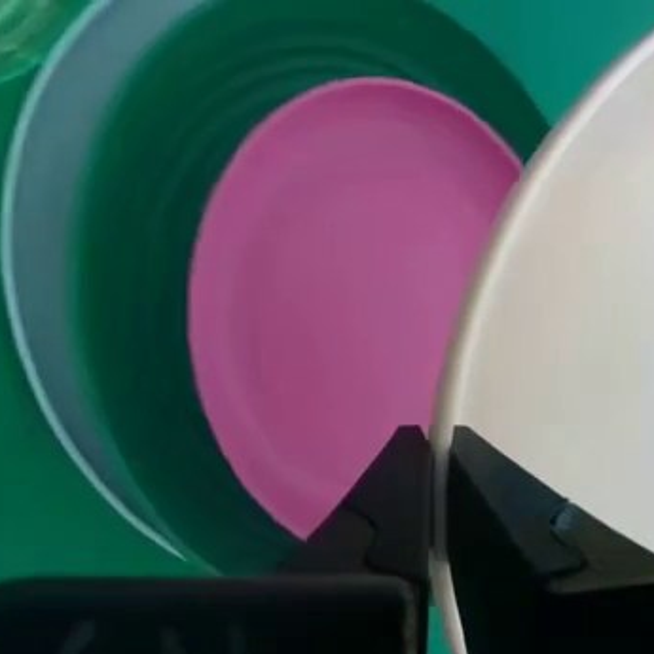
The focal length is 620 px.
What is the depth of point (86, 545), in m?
0.209
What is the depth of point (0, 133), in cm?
19.9
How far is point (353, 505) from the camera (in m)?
0.075
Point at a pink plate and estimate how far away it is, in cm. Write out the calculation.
Position in the image: (370, 177)
Opposite edges: (252, 492), (403, 81)
Apparent size = √((403 - 252)² + (492 - 81)²) = 438 px
True size ≈ 17.6 cm
Distance from the camera = focal length · true size / apparent size = 620 · 17.6 / 438 = 24.9 cm
